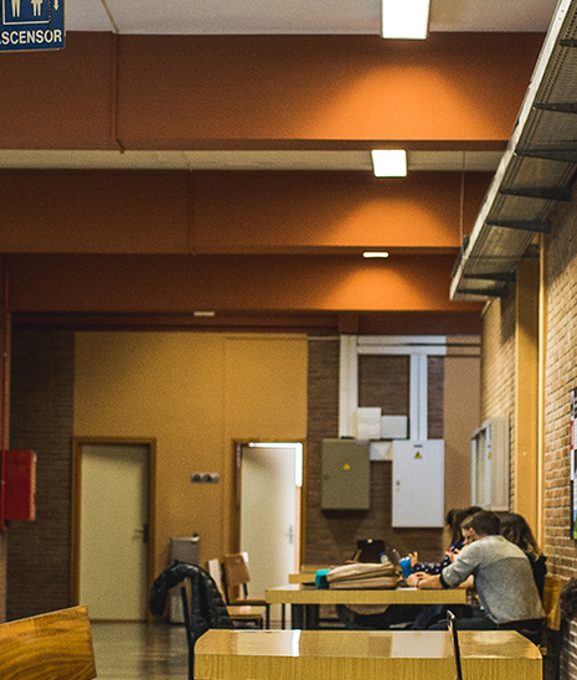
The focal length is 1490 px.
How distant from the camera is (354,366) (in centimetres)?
1829

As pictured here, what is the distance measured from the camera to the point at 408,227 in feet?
39.0

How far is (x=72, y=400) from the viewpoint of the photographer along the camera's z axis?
61.5 feet

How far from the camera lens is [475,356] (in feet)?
60.1

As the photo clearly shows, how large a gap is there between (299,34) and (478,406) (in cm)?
1000

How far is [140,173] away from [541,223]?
12.1 feet

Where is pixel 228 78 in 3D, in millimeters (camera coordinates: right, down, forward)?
(-343, -1503, 8546)

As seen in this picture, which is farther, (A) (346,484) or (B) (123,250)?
(A) (346,484)

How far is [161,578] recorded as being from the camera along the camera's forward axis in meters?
11.8

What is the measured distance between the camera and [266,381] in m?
18.6

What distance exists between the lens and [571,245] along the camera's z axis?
8849 mm

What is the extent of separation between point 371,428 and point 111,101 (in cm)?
996

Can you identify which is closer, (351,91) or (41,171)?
(351,91)

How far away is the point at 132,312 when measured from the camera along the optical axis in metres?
18.1

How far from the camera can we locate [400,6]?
7.70 meters

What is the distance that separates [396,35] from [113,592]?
38.2ft

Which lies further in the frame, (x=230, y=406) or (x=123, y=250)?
(x=230, y=406)

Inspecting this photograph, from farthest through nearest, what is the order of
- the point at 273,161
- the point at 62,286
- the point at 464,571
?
the point at 62,286 → the point at 273,161 → the point at 464,571

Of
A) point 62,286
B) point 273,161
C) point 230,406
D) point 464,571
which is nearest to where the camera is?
point 464,571

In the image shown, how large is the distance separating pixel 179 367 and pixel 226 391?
26.0 inches

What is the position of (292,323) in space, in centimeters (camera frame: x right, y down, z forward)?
(5, -21, 1841)

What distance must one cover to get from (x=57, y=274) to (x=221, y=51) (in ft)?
24.5

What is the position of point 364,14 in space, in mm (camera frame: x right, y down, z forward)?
(417, -1798, 8157)
